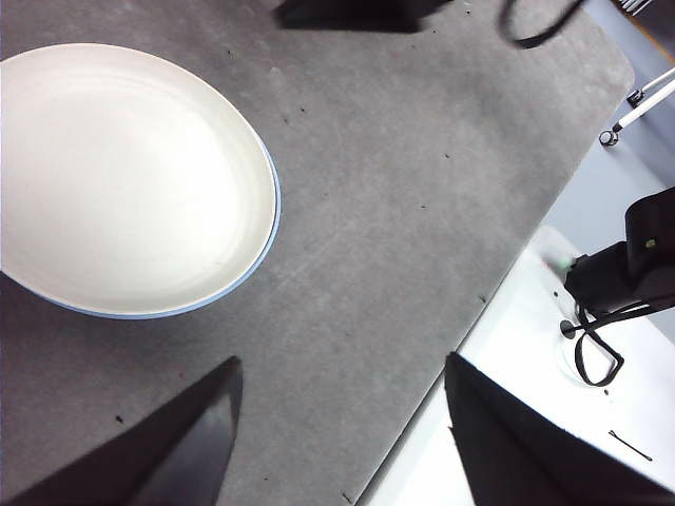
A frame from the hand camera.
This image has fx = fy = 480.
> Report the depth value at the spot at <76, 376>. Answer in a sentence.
The photo places the spot at <76, 376> at a depth of 290 mm.
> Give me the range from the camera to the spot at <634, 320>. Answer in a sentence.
Measured from the camera, the spot at <634, 320> is 540 mm away.
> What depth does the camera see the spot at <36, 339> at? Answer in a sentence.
The spot at <36, 339> appears at a camera distance of 289 mm.
